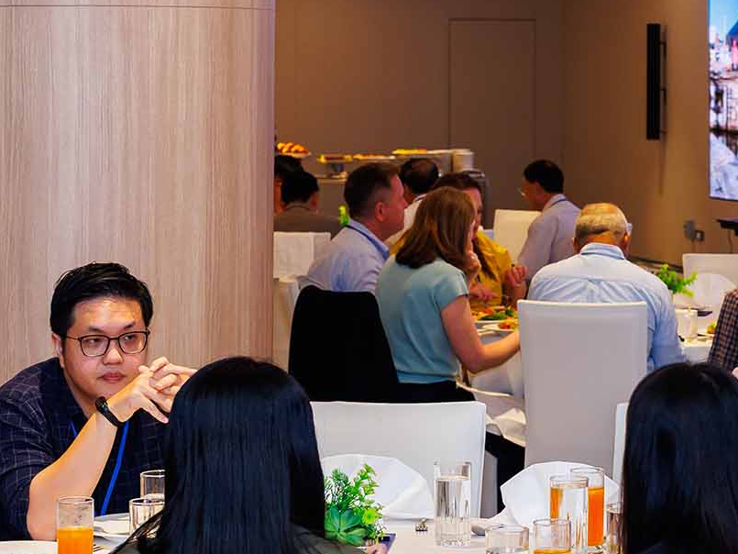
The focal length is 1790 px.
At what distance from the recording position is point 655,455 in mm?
2438

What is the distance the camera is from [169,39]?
15.1 ft

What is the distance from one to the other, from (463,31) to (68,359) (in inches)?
624

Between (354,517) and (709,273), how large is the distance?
532cm

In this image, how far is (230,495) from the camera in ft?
7.54

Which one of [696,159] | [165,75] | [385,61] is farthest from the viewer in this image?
[385,61]

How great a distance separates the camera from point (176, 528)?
2324 millimetres

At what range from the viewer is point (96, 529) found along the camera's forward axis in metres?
3.46

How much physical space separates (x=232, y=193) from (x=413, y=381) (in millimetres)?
1865

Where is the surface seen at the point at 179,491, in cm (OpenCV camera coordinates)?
(-25, 28, 233)

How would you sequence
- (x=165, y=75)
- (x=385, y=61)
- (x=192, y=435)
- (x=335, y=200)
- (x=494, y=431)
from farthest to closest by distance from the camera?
1. (x=385, y=61)
2. (x=335, y=200)
3. (x=494, y=431)
4. (x=165, y=75)
5. (x=192, y=435)

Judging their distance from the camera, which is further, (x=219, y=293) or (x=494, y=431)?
(x=494, y=431)

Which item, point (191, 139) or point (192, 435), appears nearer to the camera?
point (192, 435)

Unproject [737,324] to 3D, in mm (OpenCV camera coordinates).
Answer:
(1178, 151, 5701)

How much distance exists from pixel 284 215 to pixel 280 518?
24.3 ft

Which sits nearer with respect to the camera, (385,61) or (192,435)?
(192,435)

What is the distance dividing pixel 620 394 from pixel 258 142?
1787 millimetres

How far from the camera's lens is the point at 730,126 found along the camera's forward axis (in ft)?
50.2

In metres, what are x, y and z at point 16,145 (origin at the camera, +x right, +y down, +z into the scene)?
(-0.90, -0.34, 4.60)

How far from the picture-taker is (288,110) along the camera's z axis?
18879 millimetres

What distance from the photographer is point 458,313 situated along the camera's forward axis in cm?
626

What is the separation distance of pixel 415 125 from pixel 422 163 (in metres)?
9.30

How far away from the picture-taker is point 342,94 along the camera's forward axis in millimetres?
18974
